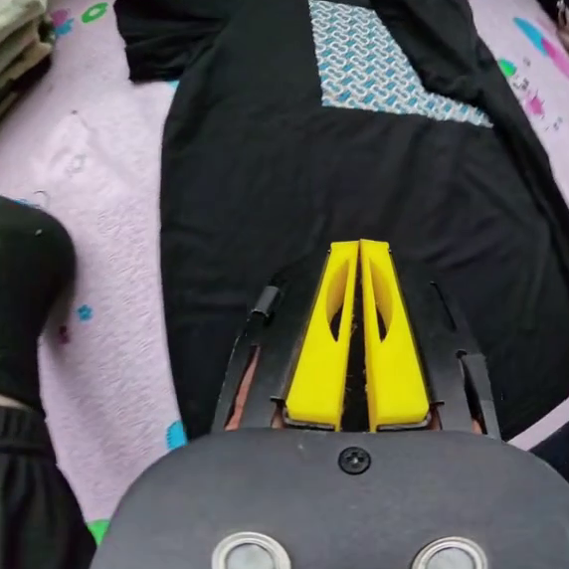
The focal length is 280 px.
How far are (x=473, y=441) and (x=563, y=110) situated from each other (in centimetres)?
63.9

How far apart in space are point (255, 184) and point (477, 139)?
0.879 ft

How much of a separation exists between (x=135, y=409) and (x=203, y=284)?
5.09 inches

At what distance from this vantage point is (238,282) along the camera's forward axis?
0.233 meters

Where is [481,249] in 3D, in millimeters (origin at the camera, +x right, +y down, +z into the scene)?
(205, -33, 241)

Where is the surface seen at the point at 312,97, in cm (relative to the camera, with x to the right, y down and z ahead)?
(2.1, -18.6, 24.0)

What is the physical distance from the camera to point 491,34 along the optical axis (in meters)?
0.276

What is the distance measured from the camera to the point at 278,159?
0.238 m

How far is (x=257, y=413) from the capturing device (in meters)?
0.067

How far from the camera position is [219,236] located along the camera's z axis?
23.4cm

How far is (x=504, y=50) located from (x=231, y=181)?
542 millimetres

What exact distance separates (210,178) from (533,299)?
1.222 ft

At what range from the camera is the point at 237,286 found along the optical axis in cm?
23.3

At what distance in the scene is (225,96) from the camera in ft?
0.784

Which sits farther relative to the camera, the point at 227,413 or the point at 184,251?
the point at 184,251

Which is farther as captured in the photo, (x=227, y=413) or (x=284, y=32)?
(x=284, y=32)

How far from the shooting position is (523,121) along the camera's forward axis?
0.824 ft

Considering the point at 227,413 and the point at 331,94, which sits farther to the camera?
the point at 331,94

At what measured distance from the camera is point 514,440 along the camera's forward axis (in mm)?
233

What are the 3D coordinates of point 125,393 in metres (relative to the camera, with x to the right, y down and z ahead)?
(-0.142, 0.097, 0.223)

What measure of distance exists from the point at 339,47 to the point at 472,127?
191 millimetres
